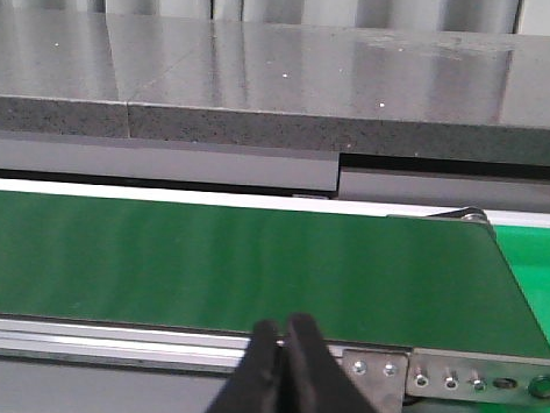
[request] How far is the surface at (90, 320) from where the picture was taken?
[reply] Roughly 31.0 cm from the viewpoint.
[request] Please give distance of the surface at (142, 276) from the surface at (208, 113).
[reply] Approximately 27.6 cm.
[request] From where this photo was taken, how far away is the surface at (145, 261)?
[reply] The camera is 36.5 cm from the surface at (145, 261).
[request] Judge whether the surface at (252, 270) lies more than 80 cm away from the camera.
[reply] No
